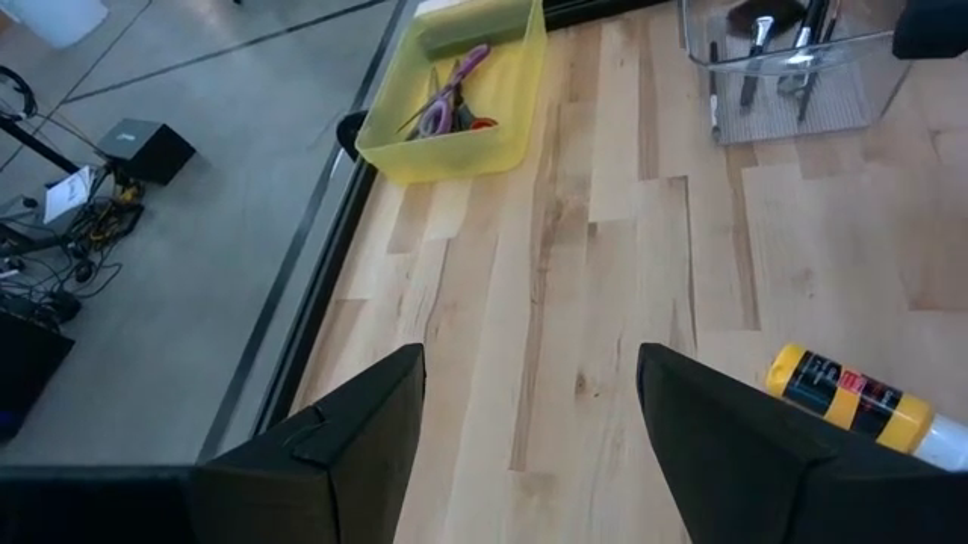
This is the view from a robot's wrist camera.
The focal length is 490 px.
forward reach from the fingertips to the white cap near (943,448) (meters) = 0.114
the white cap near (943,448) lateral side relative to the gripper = right
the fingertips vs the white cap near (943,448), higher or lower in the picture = higher
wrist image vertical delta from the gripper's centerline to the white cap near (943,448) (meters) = 0.117 down
